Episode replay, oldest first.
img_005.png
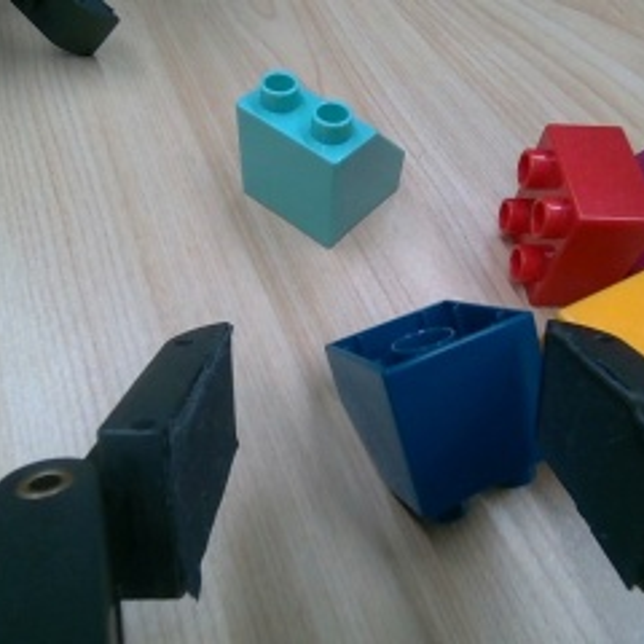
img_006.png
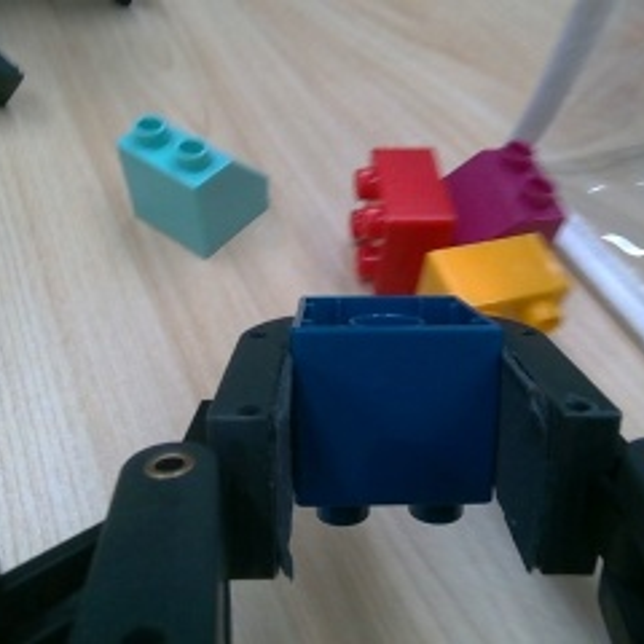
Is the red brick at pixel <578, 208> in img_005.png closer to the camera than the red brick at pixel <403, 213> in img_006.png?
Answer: Yes.
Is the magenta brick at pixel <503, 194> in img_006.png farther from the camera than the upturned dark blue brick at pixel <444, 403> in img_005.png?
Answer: Yes.
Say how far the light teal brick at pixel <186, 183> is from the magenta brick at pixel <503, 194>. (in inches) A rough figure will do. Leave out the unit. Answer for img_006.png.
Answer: 4
